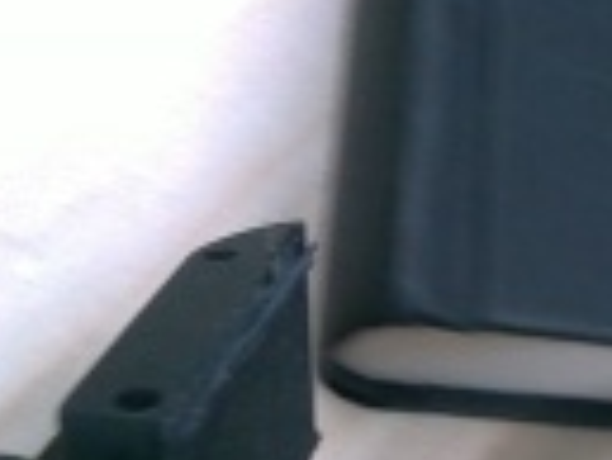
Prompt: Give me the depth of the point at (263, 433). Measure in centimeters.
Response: 8.2 cm

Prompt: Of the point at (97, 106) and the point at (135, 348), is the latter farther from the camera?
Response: Nope

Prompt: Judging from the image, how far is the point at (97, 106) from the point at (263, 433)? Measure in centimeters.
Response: 7.4 cm

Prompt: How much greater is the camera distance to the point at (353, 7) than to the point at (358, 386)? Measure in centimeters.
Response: 2.3 cm

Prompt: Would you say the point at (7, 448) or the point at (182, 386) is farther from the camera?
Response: The point at (7, 448)

